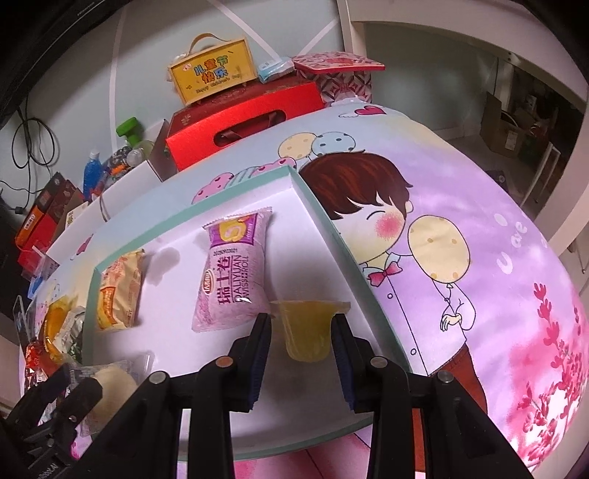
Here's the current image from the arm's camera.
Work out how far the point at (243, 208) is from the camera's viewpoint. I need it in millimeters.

237 millimetres from the camera.

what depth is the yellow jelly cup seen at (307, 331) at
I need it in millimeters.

Maybe 120 millimetres.

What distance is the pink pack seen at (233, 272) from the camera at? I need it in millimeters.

Approximately 151 millimetres.

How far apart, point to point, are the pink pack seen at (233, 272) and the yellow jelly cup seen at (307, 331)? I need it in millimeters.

66 millimetres or so.

